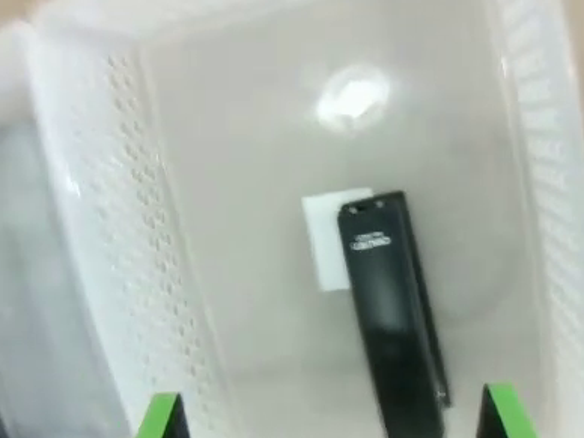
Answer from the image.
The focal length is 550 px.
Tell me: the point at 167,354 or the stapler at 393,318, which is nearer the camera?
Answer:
the stapler at 393,318
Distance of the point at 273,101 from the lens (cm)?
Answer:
roughly 27.1cm
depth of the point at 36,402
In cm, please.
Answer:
roughly 29.7cm
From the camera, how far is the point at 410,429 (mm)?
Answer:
roughly 229mm
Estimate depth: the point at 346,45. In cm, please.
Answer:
roughly 25.7cm
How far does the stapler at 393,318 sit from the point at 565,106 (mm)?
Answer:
roughly 114mm
